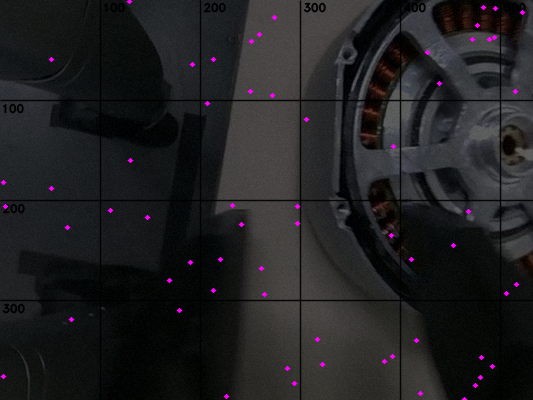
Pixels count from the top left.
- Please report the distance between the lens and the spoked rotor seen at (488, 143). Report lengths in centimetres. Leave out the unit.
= 11.4
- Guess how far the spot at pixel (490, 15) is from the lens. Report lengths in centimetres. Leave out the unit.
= 12.4
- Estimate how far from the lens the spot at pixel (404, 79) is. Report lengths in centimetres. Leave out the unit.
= 12.0
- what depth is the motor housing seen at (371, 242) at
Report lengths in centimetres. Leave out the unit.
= 11.6
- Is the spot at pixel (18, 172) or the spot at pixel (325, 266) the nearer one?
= spot at pixel (325, 266)
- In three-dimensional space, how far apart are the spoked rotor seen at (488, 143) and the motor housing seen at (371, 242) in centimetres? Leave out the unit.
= 3.9
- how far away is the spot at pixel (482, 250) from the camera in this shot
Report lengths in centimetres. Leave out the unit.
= 8.1
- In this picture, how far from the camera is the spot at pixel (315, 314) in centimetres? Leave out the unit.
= 13.6
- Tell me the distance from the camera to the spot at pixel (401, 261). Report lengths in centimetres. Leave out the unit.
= 11.8
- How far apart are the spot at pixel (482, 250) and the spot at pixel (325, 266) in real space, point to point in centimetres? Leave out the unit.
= 6.1
